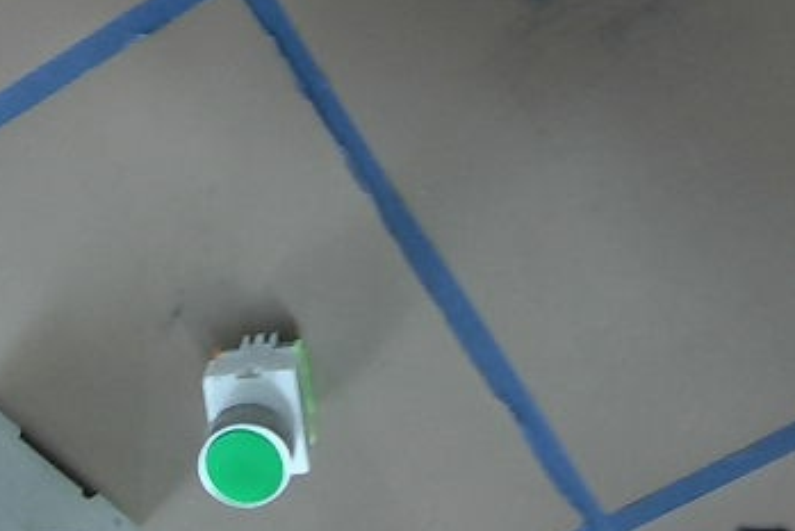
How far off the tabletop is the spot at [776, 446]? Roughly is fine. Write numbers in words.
zero centimetres

